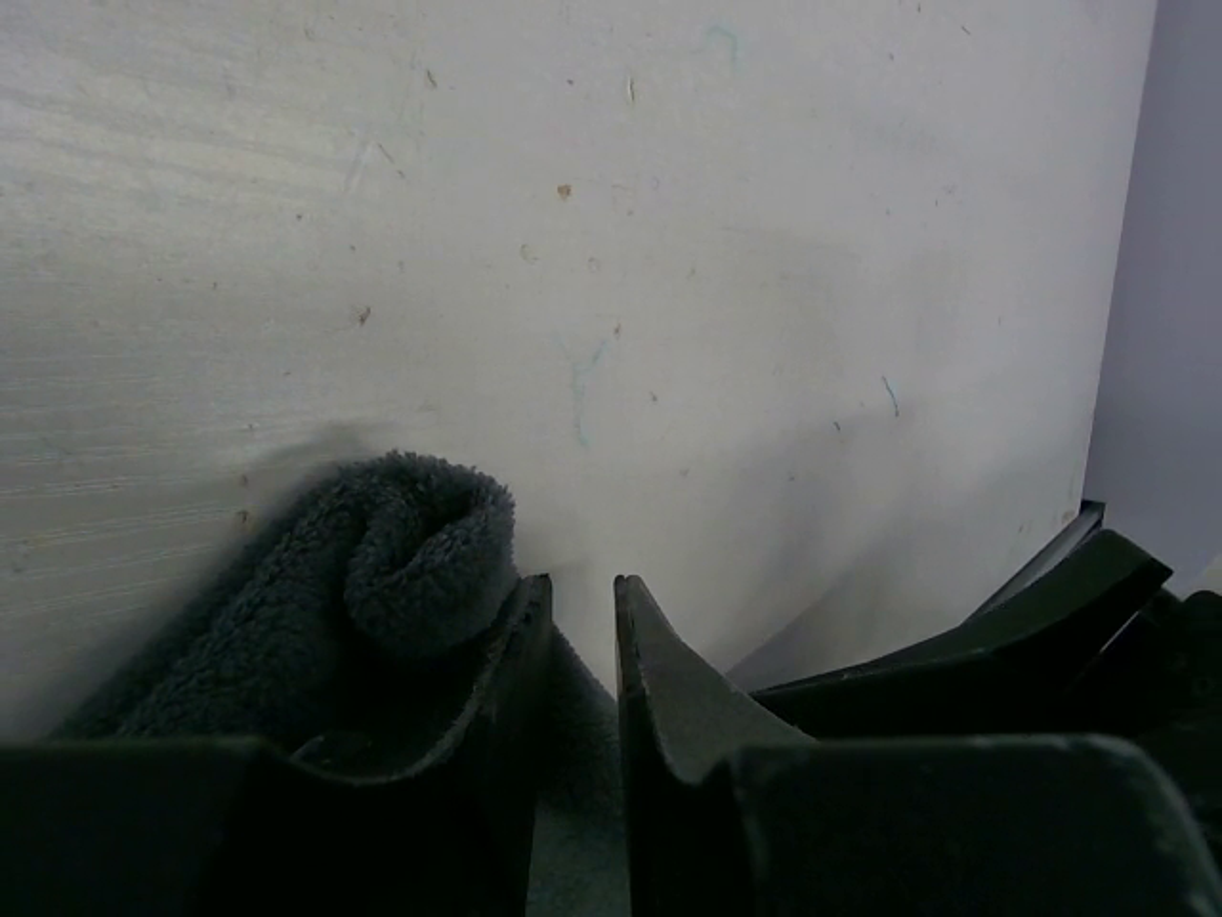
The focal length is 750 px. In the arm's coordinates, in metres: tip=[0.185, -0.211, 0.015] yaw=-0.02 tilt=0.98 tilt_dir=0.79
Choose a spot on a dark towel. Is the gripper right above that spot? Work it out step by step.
Dark towel: at (384, 574)
Going straight down, the gripper lands at: (543, 573)
Gap right in the picture ≈ -0.044 m
Gap up in the picture ≈ 0.014 m
Picture right, in the arm's axes = (cos(yaw), sin(yaw)) = (cos(-0.02), sin(-0.02)) = (1.000, -0.020)
Picture up, in the arm's axes = (-sin(yaw), cos(yaw)) = (0.020, 1.000)
Move = gap right · picture right + gap up · picture up = -0.044 · (1.000, -0.020) + 0.014 · (0.020, 1.000) = (-0.044, 0.015) m
Goal = tip + move = (0.185, -0.211) + (-0.044, 0.015) = (0.141, -0.196) m
Length of the move = √((-0.044)² + 0.015²) = 0.046 m
Lined up (within 0.02 m)? 0.046 ≥ 0.02, so no
